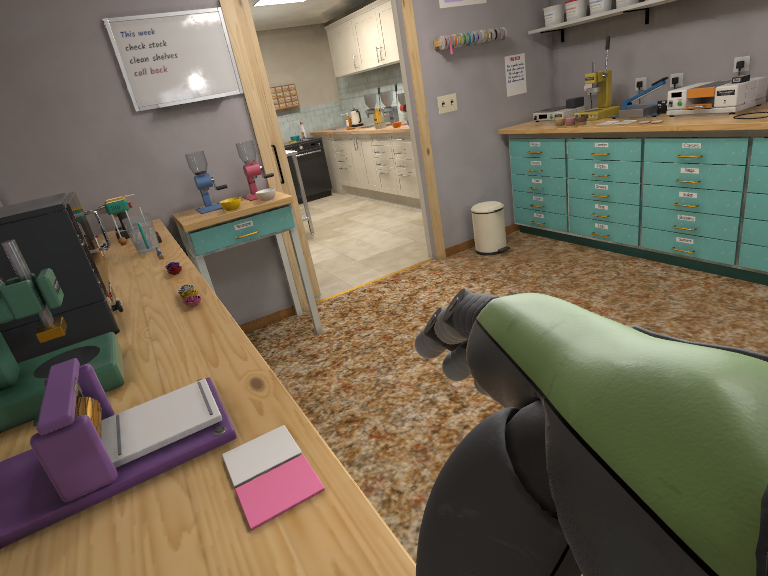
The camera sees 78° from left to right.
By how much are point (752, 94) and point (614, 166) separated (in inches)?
29.79

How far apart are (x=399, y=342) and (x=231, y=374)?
1842 mm

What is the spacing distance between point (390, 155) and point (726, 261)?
3.658 m

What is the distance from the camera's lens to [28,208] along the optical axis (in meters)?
1.130

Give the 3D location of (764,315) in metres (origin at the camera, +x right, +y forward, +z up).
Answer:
(1.868, 2.347, -0.135)

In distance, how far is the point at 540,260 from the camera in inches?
136.87

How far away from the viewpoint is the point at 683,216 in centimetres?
280.1

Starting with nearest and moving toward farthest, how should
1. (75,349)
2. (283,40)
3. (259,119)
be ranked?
1. (75,349)
2. (259,119)
3. (283,40)

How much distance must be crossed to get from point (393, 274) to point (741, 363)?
3665 mm

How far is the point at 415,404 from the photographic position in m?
2.182

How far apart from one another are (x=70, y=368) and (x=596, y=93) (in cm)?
395.7

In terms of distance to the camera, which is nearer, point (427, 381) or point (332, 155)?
point (427, 381)

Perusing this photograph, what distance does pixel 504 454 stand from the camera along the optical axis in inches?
3.32

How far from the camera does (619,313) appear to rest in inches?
102.49

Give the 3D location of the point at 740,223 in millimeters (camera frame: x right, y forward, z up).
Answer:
(1916, 2569, 347)

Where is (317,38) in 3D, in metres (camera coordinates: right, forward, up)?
(-0.976, 7.014, 3.661)

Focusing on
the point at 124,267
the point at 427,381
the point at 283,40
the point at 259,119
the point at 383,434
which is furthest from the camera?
the point at 283,40

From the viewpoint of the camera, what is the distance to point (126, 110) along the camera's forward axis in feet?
8.405

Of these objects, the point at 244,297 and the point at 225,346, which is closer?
the point at 225,346

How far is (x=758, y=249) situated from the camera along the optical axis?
8.260 ft

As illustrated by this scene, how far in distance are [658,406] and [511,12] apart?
4.209 m

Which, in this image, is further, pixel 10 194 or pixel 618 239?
pixel 618 239

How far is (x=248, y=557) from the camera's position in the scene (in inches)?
21.44
